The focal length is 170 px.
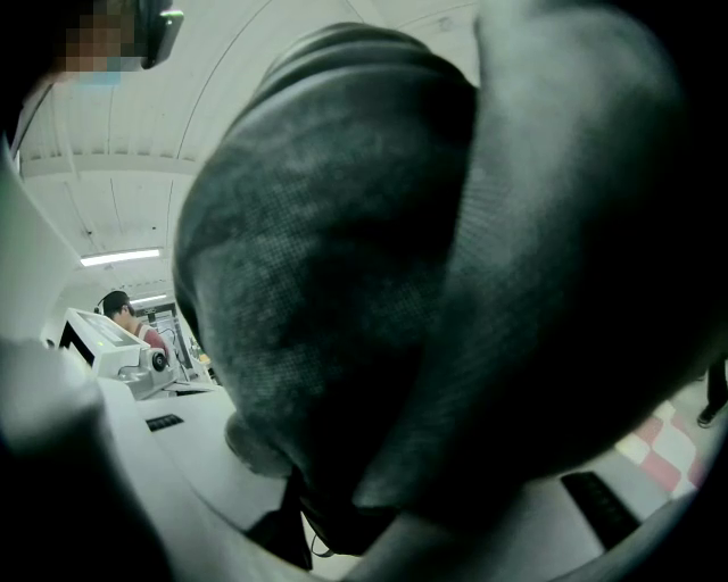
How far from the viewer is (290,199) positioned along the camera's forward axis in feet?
0.37

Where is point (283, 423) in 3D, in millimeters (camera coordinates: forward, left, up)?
(111, 64, -108)

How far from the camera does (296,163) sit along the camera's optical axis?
0.359 ft

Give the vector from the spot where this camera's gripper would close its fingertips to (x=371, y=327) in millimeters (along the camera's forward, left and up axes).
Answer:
(7, -12, 27)

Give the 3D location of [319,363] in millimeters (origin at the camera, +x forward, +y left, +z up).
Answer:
(112, 30, -51)

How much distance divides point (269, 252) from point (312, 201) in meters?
0.05

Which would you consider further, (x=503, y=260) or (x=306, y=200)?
(x=306, y=200)

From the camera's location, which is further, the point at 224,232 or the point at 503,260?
the point at 224,232

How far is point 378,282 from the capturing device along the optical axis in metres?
0.12

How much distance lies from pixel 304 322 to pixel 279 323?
0.065 feet

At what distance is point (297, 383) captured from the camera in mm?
112

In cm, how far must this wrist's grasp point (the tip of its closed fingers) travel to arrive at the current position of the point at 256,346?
7.8

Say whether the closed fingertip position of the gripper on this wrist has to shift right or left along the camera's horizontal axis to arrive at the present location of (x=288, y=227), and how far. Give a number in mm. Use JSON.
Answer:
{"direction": "left", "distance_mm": 46}

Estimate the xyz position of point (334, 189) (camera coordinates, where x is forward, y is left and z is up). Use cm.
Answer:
(11.3, 2.0, 7.2)

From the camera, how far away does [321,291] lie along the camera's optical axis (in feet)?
0.38

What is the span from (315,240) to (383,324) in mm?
75

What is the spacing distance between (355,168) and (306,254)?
2.84 inches

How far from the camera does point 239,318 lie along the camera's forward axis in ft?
0.39

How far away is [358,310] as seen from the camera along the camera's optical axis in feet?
0.38

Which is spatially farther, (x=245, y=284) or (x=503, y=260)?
(x=245, y=284)

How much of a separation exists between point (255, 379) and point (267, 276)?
0.281ft

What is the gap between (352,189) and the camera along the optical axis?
0.11m

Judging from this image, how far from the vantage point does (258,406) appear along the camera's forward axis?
118 millimetres

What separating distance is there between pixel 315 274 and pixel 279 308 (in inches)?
1.44
